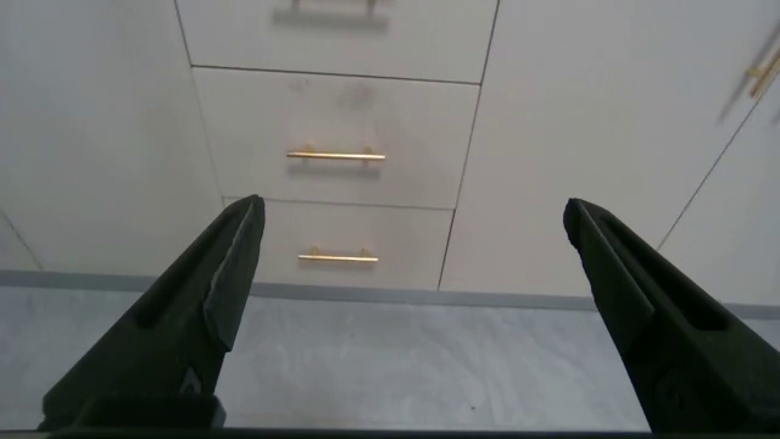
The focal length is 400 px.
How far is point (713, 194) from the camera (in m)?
0.711
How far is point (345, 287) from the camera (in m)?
0.888
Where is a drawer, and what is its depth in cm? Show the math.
Pixel: (274, 114)
Opposite edges: (207, 132), (466, 147)
Span in the image = √((466 - 207)² + (147 - 132)²) = 259 px
Real span ≈ 41.4 cm
Depth = focal length · real span / span in the image = 400 · 41.4 / 259 = 63.9 cm
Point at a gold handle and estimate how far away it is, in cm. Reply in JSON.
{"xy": [367, 257], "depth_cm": 81.8}
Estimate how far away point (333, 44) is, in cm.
54.3
